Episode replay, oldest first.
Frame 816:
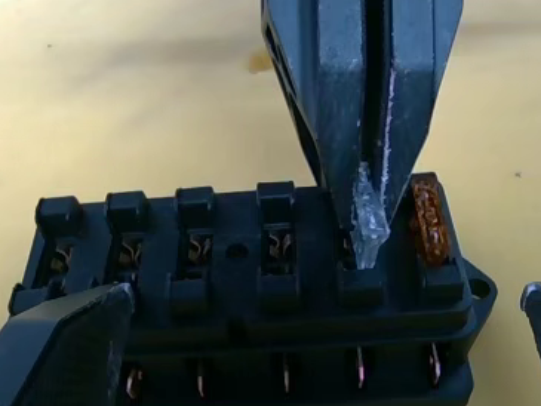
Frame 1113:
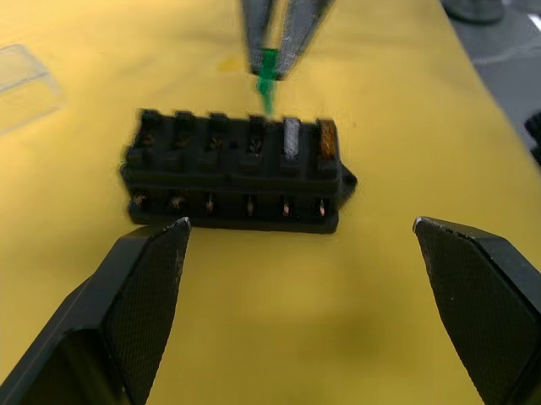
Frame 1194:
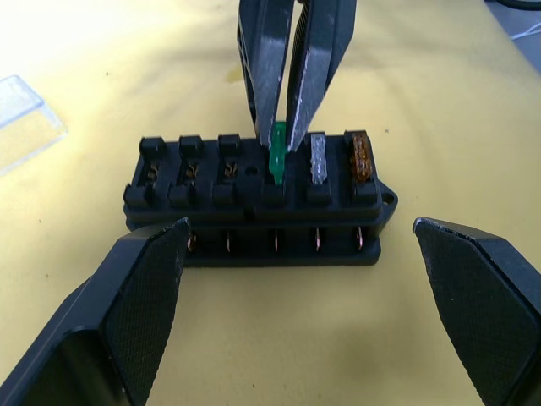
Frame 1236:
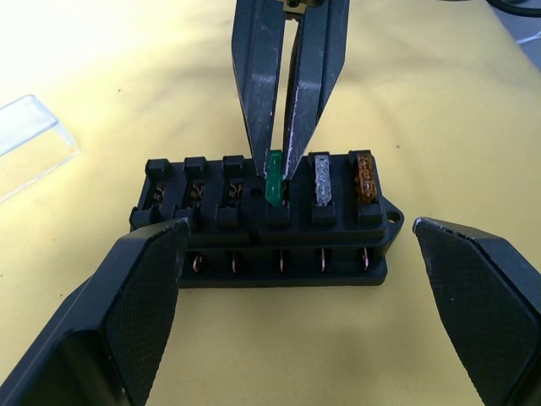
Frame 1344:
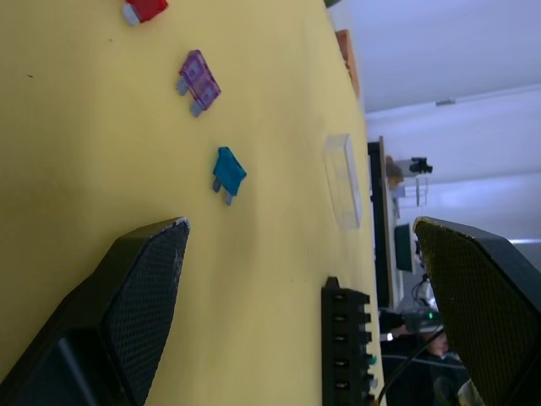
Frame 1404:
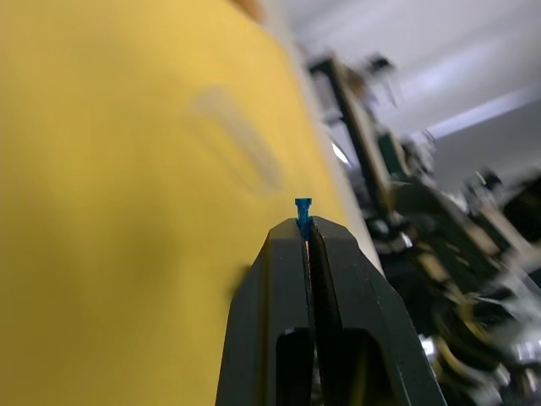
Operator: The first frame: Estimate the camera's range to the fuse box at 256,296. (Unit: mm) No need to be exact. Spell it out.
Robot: One hundred eight millimetres.
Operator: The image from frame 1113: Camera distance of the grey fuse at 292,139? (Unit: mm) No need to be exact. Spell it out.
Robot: One hundred thirty-six millimetres.
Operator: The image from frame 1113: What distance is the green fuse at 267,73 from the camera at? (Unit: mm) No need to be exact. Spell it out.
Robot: One hundred eight millimetres.
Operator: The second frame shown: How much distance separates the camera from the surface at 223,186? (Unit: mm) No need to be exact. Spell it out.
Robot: One hundred thirty-four millimetres.
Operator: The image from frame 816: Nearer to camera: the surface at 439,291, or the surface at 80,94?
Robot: The surface at 439,291.
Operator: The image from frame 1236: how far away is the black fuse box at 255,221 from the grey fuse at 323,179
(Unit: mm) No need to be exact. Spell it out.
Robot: Twenty-seven millimetres.
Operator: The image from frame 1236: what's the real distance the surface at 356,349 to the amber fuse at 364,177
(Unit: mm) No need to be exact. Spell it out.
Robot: Fifty-eight millimetres.
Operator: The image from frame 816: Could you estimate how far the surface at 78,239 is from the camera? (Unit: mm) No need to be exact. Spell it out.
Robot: One hundred twenty-four millimetres.
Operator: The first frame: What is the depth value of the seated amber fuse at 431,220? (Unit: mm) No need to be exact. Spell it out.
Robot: One hundred nine millimetres.
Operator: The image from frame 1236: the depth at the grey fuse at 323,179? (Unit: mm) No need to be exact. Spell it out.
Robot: One hundred ten millimetres.
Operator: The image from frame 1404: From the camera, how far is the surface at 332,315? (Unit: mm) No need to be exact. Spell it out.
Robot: Sixty-one millimetres.
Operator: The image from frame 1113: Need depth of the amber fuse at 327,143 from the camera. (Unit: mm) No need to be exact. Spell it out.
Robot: One hundred thirty-four millimetres.
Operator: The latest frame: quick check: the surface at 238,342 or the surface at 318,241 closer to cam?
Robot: The surface at 238,342.
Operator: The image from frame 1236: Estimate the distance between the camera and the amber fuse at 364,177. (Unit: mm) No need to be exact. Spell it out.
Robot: One hundred eleven millimetres.
